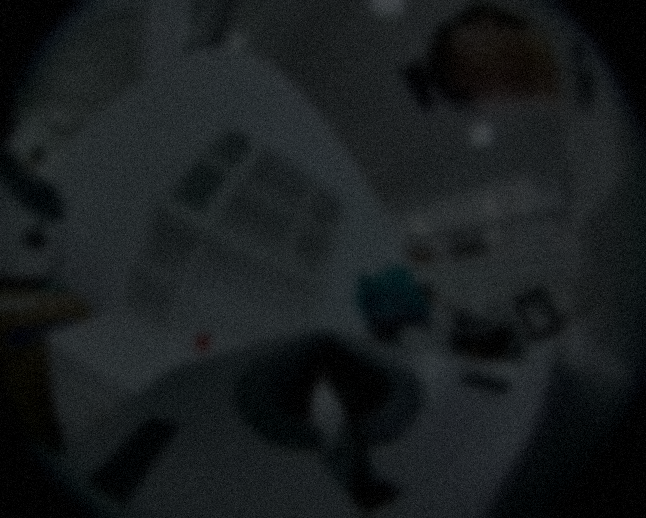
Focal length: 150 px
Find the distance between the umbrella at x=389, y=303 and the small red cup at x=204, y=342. 2.6 ft
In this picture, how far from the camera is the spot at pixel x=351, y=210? 5.1 ft
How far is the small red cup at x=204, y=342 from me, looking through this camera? 1.8 ft
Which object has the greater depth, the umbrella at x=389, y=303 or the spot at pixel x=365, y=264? the spot at pixel x=365, y=264
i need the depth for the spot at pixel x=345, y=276 4.5 ft
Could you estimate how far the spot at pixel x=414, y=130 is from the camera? 10.6 ft
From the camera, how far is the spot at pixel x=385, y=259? 6.1 ft
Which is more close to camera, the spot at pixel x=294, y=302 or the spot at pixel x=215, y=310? the spot at pixel x=215, y=310
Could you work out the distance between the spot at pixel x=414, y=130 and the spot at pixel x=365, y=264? 15.2 ft
